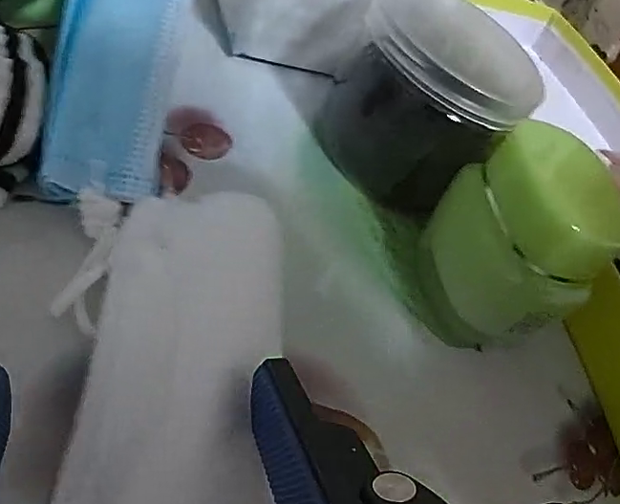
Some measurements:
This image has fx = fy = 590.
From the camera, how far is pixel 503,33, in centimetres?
about 21.2 cm
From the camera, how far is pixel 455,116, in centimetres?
about 18.0 cm
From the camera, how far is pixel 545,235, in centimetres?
about 15.6 cm
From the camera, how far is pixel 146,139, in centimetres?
about 15.4 cm
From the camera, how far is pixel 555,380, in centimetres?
about 20.7 cm
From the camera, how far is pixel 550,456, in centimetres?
about 18.7 cm
